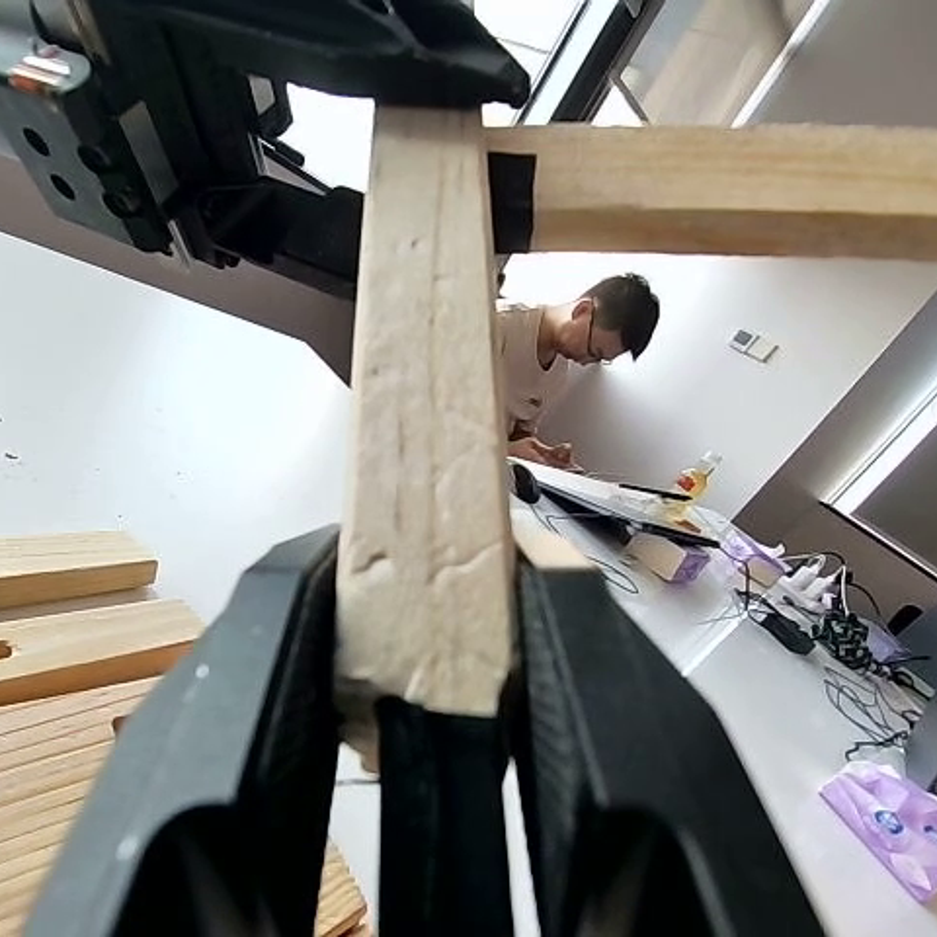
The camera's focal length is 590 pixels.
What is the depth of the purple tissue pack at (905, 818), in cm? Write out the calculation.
Real size ≈ 7.6 cm
Opposite edges: (873, 850), (929, 795)
Size in pixels = sqrt((929 - 873)^2 + (850 - 795)^2) = 78 px
Depth = focal length * real size / size in pixels = 590 * 7.6 / 78 = 57.5 cm
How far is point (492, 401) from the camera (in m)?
0.096
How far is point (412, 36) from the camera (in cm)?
12.0
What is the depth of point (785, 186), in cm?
13.0
